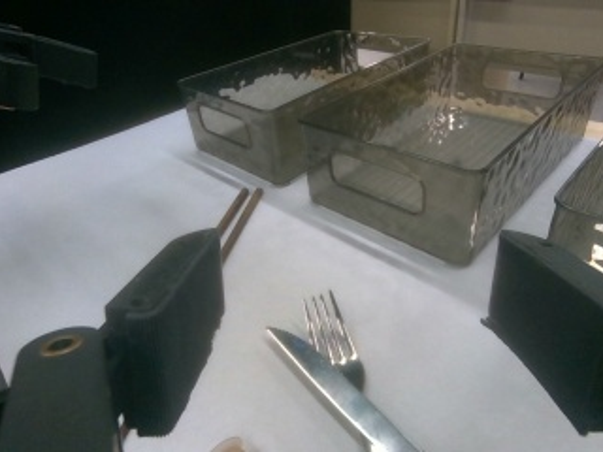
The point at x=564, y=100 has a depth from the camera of 0.300 m.
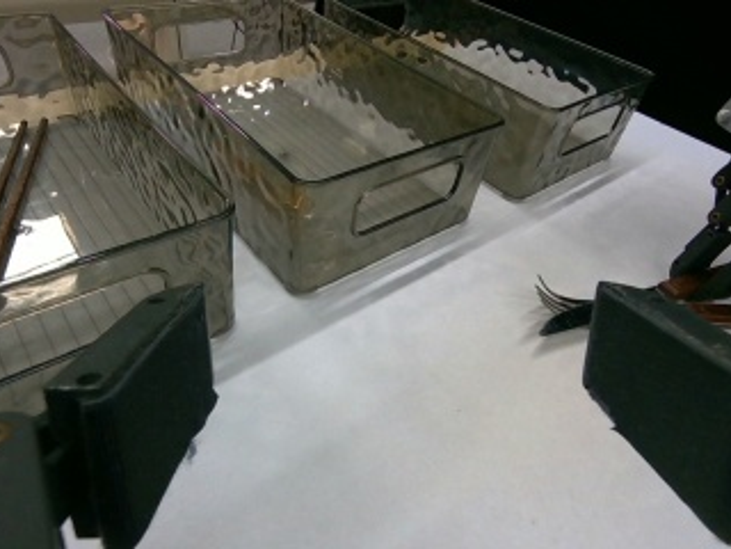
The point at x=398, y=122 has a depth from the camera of 0.376 m.
